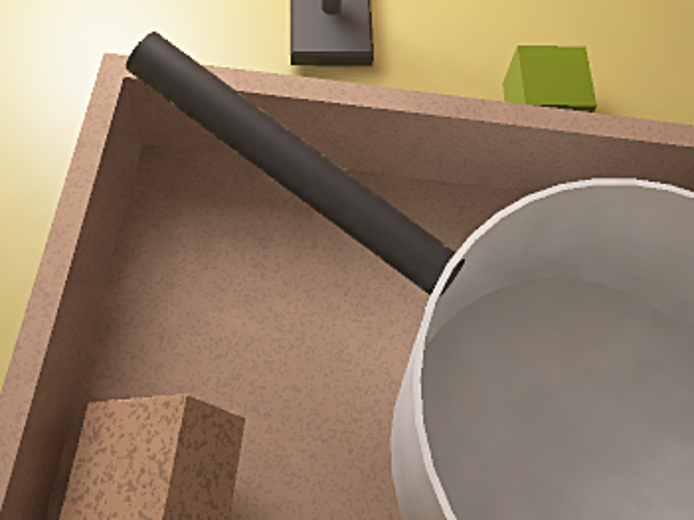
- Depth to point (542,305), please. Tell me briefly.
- The depth is 503 mm.
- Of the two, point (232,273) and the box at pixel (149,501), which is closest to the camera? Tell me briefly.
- Going with the box at pixel (149,501).
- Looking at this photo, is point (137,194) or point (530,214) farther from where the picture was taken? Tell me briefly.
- Point (137,194) is further away.
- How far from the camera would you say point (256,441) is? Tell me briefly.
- I'd estimate 471 mm.
